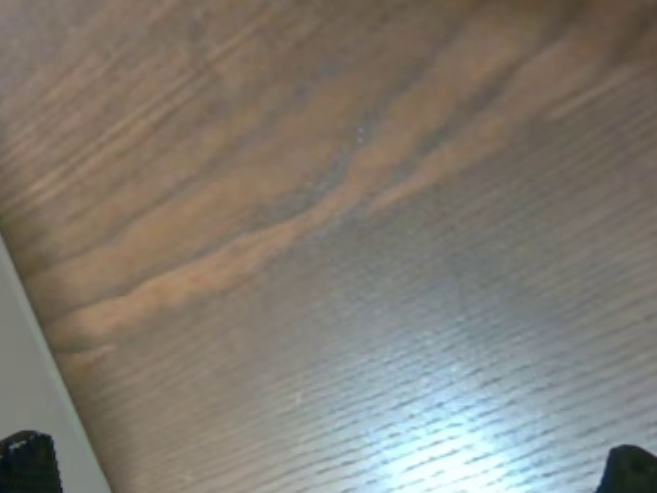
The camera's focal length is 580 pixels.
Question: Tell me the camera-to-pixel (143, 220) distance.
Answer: The depth is 26.2 centimeters.

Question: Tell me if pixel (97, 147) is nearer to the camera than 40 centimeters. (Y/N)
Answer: Y.

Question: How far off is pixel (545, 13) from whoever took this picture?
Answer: Estimated at 20.1 centimeters.

